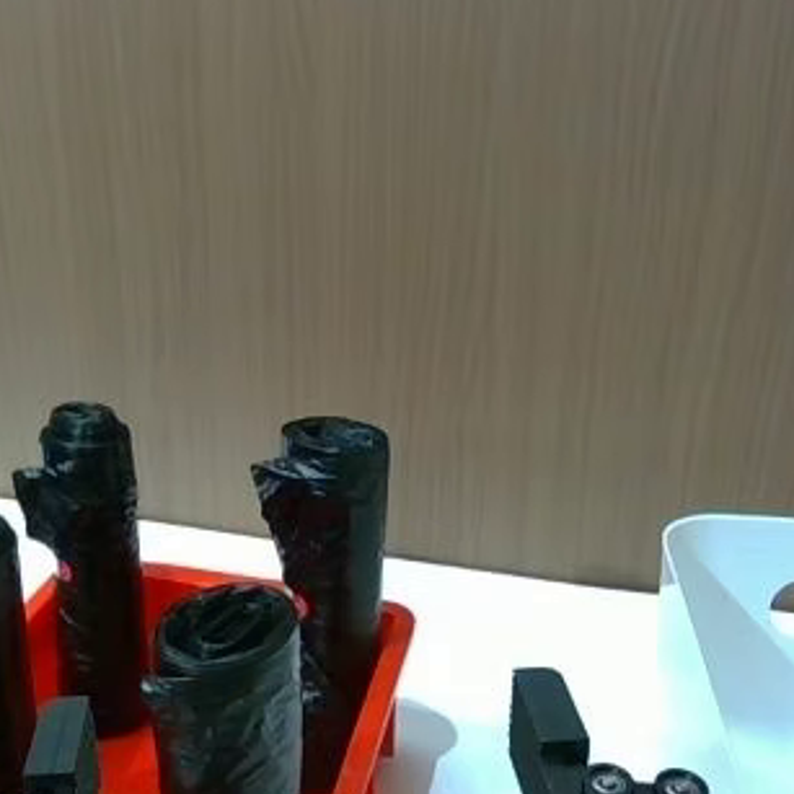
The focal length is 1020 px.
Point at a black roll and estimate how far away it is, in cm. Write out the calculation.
Location: (223, 694)
Opposite edges: (159, 767), (299, 761)
Apparent size = sqrt((299 - 159)^2 + (767 - 761)^2) = 140 px
Real size ≈ 4.2 cm
Depth = focal length * real size / apparent size = 1020 * 4.2 / 140 = 30.6 cm
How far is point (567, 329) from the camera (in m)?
0.571
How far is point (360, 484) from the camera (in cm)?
40.9
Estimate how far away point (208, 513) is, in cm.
69.1
